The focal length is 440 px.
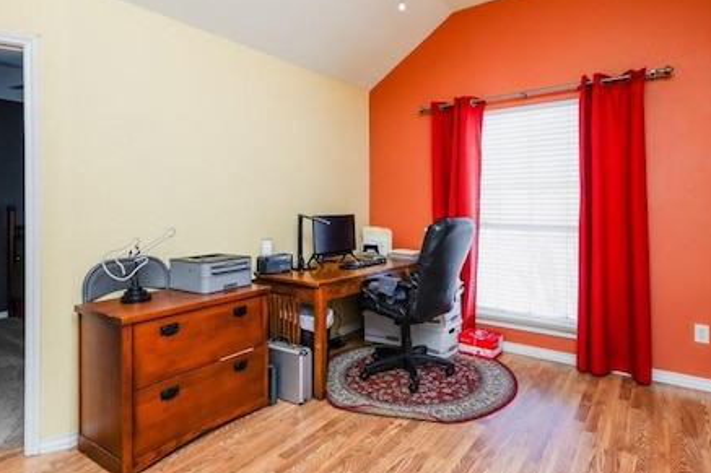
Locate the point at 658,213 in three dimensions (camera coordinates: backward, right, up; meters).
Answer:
(-2.71, 1.99, 0.15)

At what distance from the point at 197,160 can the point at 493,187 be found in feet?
7.22

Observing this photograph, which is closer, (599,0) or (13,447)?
(13,447)

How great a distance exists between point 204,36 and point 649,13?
2.90 meters

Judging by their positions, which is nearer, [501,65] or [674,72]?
[674,72]

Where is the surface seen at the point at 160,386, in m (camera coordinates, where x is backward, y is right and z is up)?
(-2.09, -0.87, -0.67)

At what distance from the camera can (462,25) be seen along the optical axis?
3.47 m

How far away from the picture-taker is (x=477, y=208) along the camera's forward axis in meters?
3.42

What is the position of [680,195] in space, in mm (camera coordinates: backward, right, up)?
(-2624, 2080, 261)

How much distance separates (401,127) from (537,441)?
2.68 m

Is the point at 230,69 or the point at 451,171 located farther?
the point at 451,171

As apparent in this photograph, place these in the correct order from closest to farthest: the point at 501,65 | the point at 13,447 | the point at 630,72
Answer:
the point at 13,447
the point at 630,72
the point at 501,65

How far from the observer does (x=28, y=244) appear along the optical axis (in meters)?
2.16

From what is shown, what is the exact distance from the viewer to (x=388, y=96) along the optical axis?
395 centimetres

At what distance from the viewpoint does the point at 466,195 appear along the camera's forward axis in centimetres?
341

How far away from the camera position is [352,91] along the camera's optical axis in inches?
153

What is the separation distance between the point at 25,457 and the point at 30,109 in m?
1.61

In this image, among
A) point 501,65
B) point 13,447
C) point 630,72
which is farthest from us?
point 501,65

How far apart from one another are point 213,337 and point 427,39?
2.94 meters

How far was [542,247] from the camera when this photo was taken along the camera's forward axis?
10.6ft

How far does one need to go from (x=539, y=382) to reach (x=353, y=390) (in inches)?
47.8

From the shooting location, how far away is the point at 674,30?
2.58 metres

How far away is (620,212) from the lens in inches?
109
